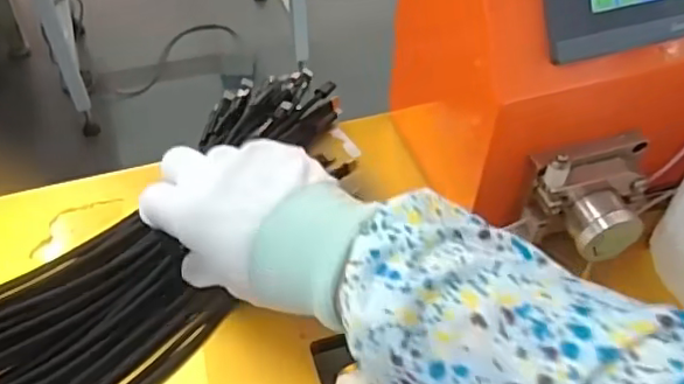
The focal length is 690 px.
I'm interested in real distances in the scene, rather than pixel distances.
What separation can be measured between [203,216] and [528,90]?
162 mm

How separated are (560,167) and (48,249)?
0.287 metres

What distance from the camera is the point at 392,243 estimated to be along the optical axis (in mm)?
276

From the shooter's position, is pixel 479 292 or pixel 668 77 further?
pixel 668 77

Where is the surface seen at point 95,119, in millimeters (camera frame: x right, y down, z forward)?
(-554, -162, 1514)

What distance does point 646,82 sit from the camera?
0.354 meters

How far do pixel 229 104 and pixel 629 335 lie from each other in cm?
30.5

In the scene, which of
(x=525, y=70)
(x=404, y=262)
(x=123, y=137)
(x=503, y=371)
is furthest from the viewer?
(x=123, y=137)

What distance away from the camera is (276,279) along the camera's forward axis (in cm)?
30.0

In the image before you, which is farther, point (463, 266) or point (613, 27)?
point (613, 27)

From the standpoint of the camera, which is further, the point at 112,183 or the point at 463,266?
the point at 112,183

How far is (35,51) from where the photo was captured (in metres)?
1.652

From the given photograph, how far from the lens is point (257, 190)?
315mm

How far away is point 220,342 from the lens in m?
0.358

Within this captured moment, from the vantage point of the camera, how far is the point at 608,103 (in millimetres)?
355

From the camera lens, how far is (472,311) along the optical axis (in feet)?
0.844

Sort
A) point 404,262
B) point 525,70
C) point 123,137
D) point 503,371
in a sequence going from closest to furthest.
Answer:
point 503,371 < point 404,262 < point 525,70 < point 123,137

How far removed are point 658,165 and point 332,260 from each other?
0.652 ft

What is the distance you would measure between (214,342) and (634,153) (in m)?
0.241

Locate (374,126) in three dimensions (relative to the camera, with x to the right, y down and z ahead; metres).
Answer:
(0.021, -0.044, 0.466)

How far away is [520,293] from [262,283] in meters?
0.111

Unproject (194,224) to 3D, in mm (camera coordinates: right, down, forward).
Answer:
(-68, 15, 314)

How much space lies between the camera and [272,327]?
363 millimetres
